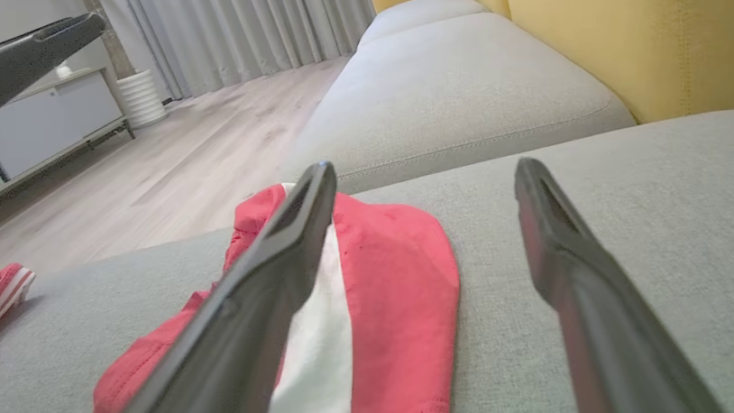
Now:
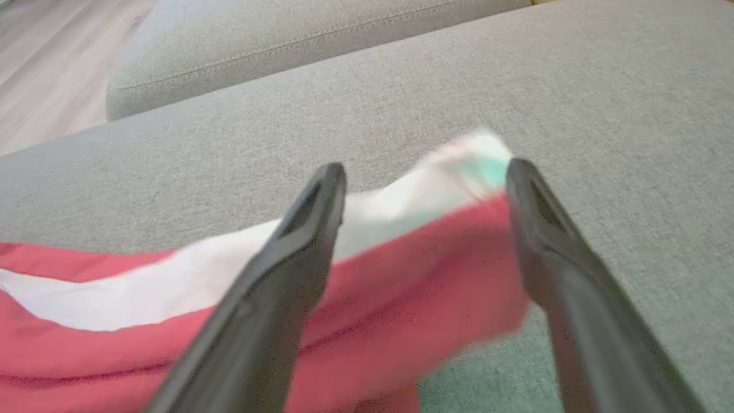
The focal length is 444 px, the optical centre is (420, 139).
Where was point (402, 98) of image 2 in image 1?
hidden
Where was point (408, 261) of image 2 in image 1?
hidden
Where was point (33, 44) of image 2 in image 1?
[183, 152]
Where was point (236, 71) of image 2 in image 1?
[379, 176]
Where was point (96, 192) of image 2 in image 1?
hidden
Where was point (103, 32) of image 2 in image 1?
[240, 144]
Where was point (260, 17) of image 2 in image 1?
[399, 133]
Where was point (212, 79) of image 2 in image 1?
[359, 182]
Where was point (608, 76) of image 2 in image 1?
[720, 182]
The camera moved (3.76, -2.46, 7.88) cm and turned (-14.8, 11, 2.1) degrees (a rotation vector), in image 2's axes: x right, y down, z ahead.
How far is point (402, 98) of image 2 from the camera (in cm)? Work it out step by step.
Same point in image 1: hidden, so can't triangulate
Estimated depth ~ 29.8 cm
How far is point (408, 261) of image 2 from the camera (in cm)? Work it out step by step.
Same point in image 1: hidden, so can't triangulate
Estimated depth ~ 12.5 cm
